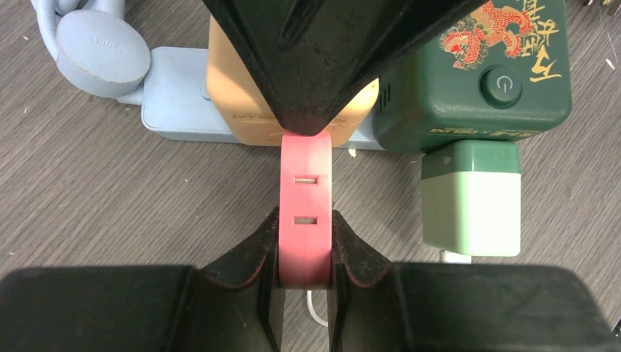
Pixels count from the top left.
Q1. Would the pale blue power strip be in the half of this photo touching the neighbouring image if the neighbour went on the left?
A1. yes

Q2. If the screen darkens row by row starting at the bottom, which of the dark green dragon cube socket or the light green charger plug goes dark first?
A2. the light green charger plug

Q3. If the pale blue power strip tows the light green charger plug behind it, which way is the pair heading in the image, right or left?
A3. left

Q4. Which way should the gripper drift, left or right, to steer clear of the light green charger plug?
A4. left

